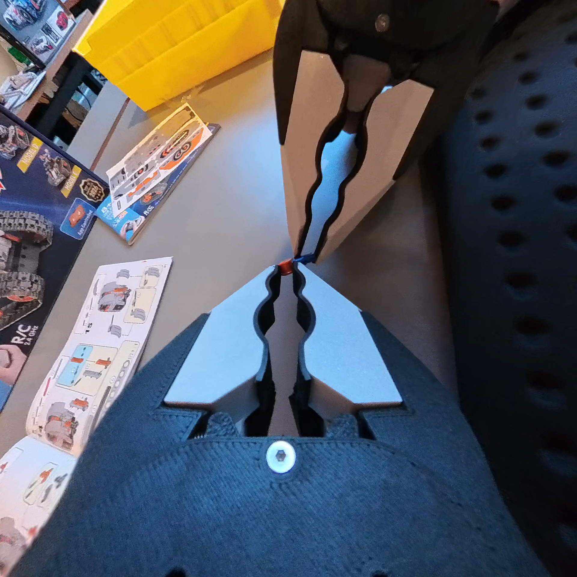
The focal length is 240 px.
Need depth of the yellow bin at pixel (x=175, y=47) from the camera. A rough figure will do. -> about 13 in
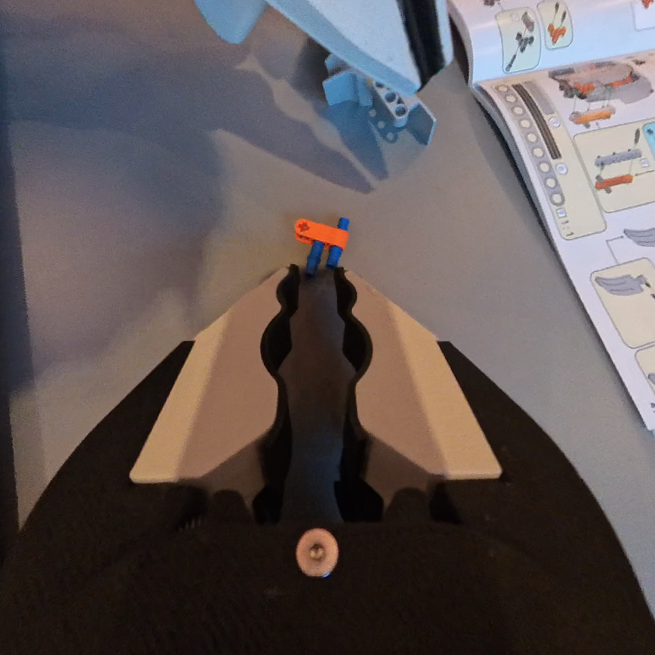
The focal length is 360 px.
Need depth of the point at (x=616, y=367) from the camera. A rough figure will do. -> about 6 in
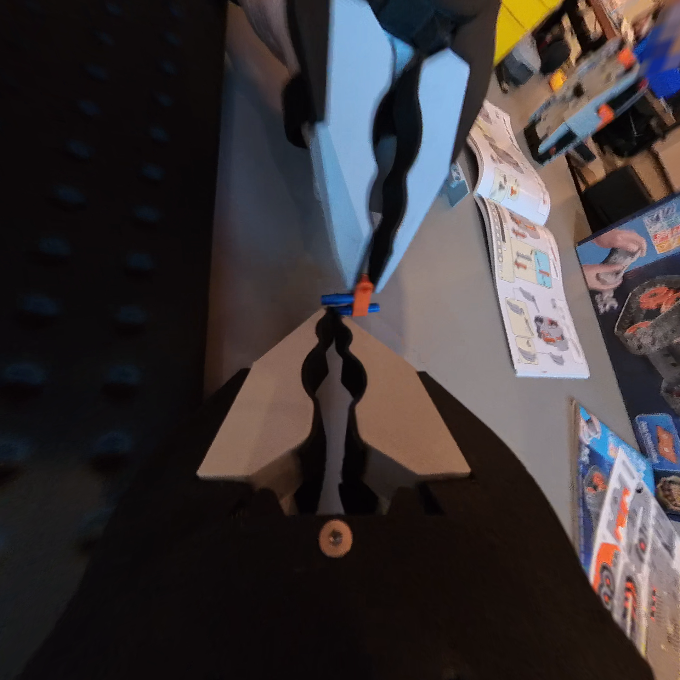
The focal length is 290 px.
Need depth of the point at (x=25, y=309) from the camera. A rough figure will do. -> about 3 in
